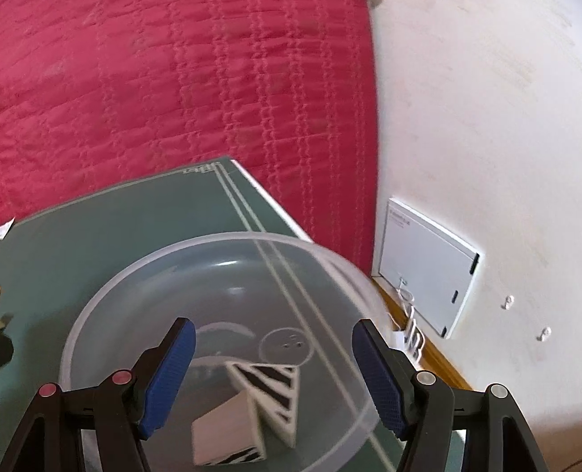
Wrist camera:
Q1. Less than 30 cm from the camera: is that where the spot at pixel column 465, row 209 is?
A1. no

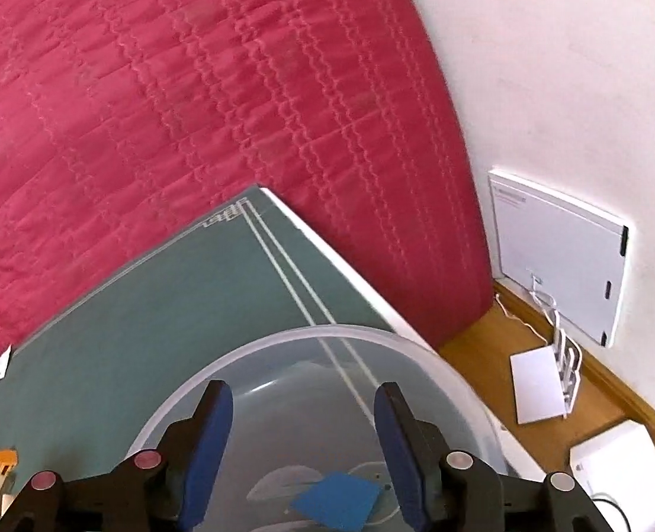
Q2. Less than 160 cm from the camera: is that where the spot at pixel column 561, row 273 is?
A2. yes

